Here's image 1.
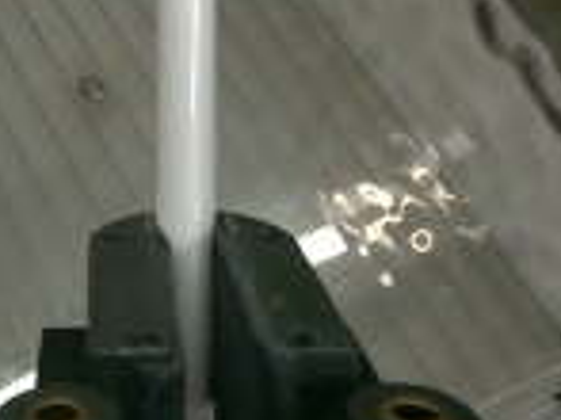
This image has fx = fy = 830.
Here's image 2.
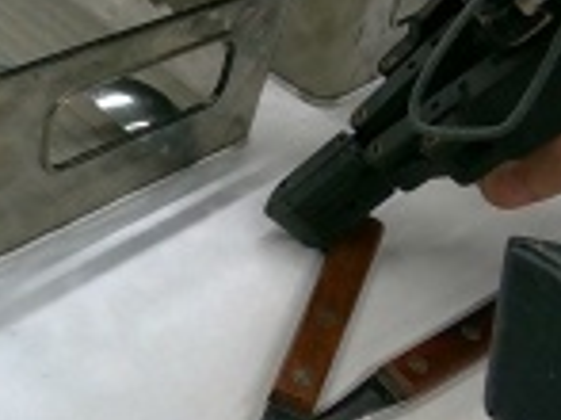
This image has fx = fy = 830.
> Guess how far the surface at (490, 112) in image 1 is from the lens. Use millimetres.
Roughly 210 mm.
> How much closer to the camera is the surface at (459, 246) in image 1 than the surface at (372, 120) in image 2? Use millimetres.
64 mm.
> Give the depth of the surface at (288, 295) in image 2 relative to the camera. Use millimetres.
Roughly 291 mm.
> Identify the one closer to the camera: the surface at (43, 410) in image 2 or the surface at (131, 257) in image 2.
The surface at (43, 410) in image 2.
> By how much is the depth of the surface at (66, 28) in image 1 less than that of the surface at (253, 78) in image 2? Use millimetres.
94 mm.
